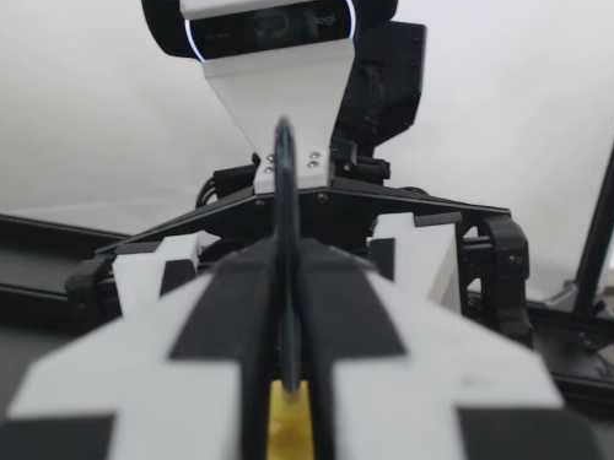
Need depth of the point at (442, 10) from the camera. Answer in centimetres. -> 79.3
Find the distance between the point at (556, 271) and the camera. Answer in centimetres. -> 85.6
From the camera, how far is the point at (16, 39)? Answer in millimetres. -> 801
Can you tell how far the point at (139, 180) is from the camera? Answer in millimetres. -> 897
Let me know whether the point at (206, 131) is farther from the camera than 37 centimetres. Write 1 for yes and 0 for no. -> 1
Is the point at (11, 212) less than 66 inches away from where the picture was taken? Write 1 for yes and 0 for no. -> 1
